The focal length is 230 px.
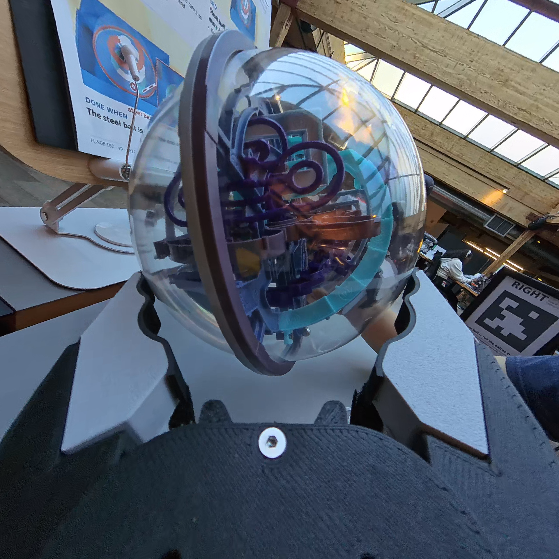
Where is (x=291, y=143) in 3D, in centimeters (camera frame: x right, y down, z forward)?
(0.4, -4.9, 8.4)

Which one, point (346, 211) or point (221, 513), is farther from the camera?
point (346, 211)

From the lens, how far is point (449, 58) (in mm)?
3194

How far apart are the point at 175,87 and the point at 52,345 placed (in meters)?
0.26

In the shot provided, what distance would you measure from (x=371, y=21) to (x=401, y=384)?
5.06 meters

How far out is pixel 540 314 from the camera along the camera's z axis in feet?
2.47

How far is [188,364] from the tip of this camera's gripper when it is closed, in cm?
16.2

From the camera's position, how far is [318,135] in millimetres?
86

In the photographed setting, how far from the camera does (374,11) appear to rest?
3273 mm

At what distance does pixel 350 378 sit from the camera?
0.35m

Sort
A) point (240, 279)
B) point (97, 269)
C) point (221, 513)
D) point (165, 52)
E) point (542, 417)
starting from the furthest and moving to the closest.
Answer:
1. point (542, 417)
2. point (97, 269)
3. point (165, 52)
4. point (240, 279)
5. point (221, 513)

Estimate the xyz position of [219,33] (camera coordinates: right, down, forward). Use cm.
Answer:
(-2.1, -8.6, 8.2)

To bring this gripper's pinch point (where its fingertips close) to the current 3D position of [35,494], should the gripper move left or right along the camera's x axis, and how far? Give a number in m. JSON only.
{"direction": "left", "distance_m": 0.048}

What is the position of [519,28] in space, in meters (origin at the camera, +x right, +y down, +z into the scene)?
(4.391, -4.588, 4.290)

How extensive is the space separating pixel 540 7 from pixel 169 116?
17.430 feet

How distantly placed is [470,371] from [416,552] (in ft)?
0.16

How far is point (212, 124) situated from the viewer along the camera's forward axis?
0.07 metres

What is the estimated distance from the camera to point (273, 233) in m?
0.08

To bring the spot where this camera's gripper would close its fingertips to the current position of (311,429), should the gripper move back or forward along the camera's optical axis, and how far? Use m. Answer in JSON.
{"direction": "back", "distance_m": 0.100}

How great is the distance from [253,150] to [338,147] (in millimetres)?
32

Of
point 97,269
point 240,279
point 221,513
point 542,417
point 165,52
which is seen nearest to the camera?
point 221,513

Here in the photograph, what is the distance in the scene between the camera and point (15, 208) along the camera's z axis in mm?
289

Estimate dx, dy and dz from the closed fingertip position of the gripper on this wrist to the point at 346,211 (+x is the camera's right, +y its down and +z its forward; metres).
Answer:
(0.026, -0.011, -0.065)

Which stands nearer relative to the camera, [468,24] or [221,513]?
[221,513]

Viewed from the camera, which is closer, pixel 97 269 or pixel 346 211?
pixel 346 211

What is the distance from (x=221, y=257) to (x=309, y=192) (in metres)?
0.04

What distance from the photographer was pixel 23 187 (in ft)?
5.12
